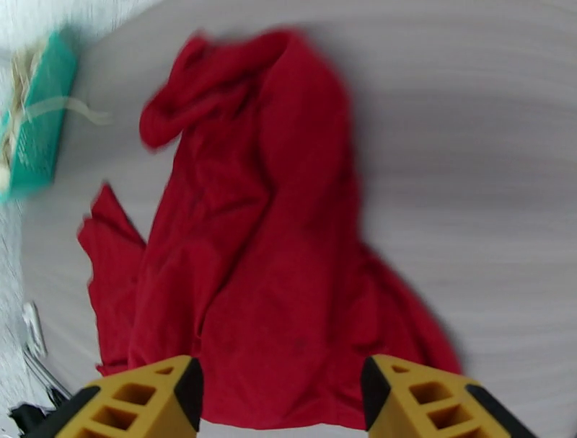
Prompt: how far left-right is the red cloth at (x=255, y=279) relative to the hand
In m, please. Tell me briefly.
Response: Close to 0.024 m to the left.

Prompt: Determine if the end effector, advanced 0.07 m along its pointing direction, would still be short of the red cloth at (x=255, y=279).
Response: yes

